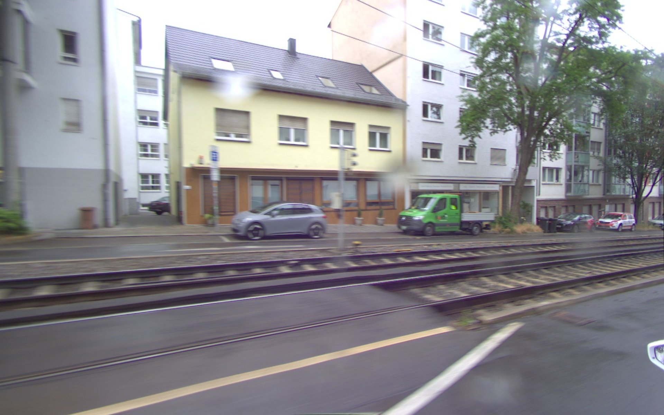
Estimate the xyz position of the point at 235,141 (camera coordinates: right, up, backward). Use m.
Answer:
(-5.20, 3.44, -17.88)

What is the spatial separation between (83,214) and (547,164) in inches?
1409

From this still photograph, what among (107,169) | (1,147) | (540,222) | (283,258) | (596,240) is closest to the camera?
(283,258)

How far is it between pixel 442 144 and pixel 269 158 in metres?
13.0

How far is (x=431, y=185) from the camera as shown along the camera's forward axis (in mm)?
24552

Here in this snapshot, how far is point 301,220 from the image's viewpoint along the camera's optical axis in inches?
586

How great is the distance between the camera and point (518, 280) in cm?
770

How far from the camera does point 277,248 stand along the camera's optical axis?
33.5ft

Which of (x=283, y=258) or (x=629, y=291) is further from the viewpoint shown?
(x=283, y=258)

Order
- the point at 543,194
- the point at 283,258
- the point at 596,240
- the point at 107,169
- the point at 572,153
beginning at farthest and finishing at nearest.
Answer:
1. the point at 572,153
2. the point at 543,194
3. the point at 596,240
4. the point at 107,169
5. the point at 283,258

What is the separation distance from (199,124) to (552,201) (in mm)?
32011

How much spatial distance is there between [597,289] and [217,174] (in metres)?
13.9

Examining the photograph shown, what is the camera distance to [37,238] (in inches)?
446

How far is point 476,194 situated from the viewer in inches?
1077

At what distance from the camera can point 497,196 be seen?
2857 cm

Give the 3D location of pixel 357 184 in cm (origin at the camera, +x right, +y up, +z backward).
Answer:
(149, 155, -2180)

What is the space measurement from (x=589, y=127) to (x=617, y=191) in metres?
9.53

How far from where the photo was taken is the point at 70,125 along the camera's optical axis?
47.5 feet

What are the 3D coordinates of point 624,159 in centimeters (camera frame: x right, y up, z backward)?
(2858, 479, -3363)

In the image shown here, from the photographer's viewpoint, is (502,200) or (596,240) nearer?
(596,240)

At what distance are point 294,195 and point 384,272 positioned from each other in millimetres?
12941

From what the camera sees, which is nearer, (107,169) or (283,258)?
(283,258)

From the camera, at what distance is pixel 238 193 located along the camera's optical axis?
59.0ft
